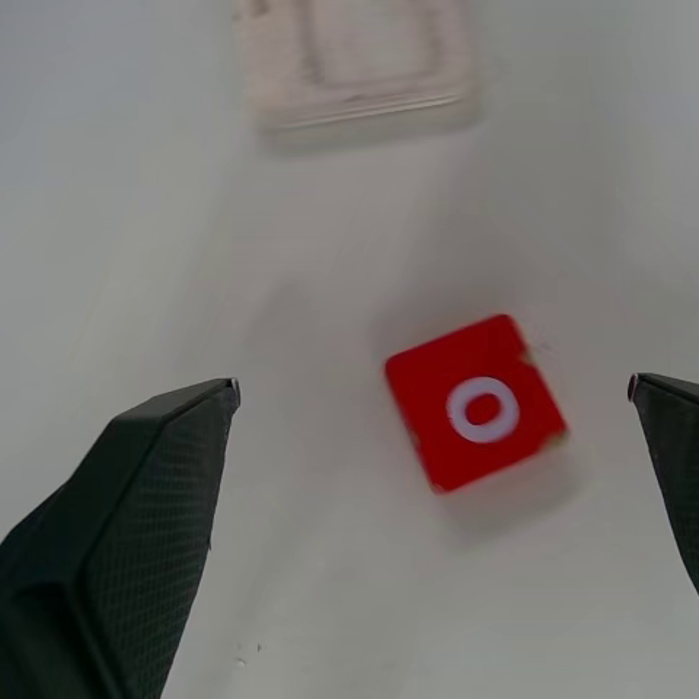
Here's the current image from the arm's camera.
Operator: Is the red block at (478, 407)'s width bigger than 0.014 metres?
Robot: Yes.
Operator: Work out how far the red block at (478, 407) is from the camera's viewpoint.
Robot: 0.123 metres.
